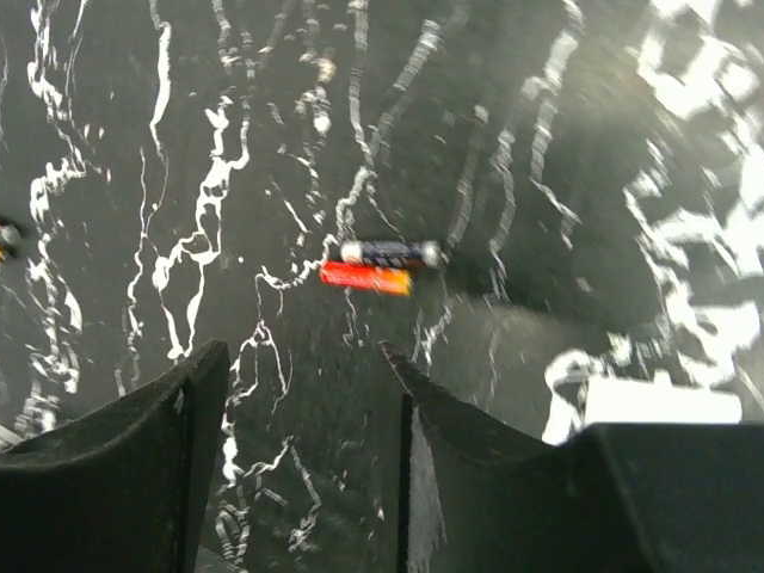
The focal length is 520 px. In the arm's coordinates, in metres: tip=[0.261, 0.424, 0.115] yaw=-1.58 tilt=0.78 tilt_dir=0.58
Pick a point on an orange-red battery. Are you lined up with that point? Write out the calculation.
Orange-red battery: pixel (338, 273)
Going straight down, the gripper lands at: (399, 289)
Offset right in the image ≈ -0.029 m
Offset up in the image ≈ 0.004 m
Image right, in the arm's axes = (cos(yaw), sin(yaw)) = (cos(-1.58), sin(-1.58)) = (-0.009, -1.000)
Image up, in the arm's axes = (-sin(yaw), cos(yaw)) = (1.000, -0.009)
Move = offset right × image right + offset up × image up = -0.029 × (-0.009, -1.000) + 0.004 × (1.000, -0.009) = (0.004, 0.029) m
New position = tip + move = (0.261, 0.424) + (0.004, 0.029) = (0.265, 0.453) m
Length of the move = √(0.004² + 0.029²) = 0.029 m
Lined up (within 0.02 m)? 0.029 ≥ 0.02, so no
